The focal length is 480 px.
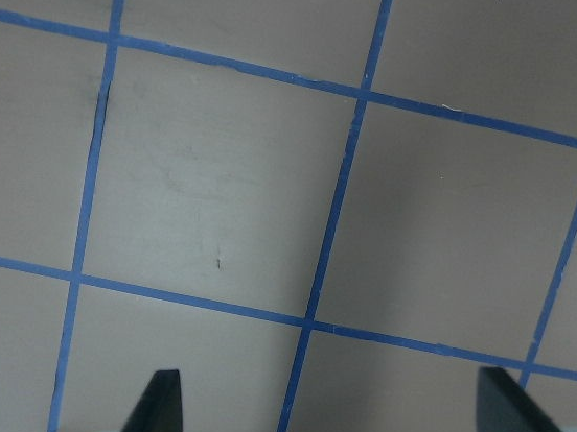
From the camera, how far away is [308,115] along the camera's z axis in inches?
18.20

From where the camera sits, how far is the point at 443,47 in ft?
1.48

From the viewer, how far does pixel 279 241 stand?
1.596 feet

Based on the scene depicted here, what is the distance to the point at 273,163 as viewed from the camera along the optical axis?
0.47 metres

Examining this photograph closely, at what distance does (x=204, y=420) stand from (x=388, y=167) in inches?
13.01

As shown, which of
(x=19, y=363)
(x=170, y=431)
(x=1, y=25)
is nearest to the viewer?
(x=170, y=431)

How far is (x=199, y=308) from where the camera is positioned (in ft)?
1.64

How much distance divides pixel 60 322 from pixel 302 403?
266 mm

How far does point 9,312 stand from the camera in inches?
19.59

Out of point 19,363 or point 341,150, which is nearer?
point 341,150

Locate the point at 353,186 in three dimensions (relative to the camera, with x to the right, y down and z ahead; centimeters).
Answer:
(6.4, -2.9, 47.6)

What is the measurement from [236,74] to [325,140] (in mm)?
105

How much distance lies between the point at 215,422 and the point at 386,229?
0.28 m

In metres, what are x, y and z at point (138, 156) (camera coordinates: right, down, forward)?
(-0.145, -0.058, 0.468)

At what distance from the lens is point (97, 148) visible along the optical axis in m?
0.47

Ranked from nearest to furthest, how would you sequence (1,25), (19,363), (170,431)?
(170,431)
(1,25)
(19,363)

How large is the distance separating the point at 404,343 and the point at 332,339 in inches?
2.94

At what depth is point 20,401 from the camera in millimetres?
517

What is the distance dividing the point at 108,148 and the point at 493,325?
1.410 feet

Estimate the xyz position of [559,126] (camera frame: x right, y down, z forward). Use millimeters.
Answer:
(264, -87, 467)

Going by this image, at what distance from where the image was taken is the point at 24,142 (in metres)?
0.46

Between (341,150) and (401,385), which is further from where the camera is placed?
(401,385)
